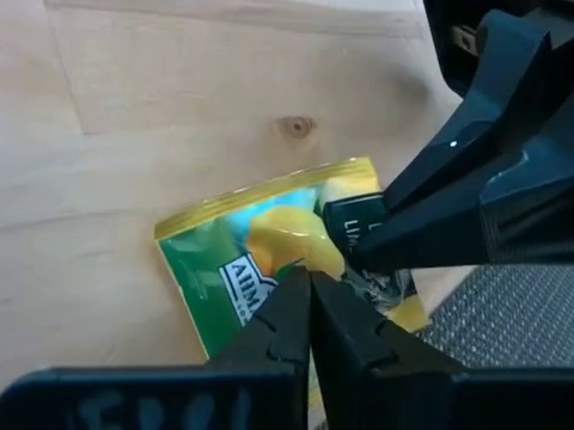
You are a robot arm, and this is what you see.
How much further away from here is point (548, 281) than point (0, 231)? 16.1 cm
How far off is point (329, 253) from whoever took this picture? 11.0 cm
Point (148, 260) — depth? 9.0 cm
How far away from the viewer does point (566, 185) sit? 9.2 cm
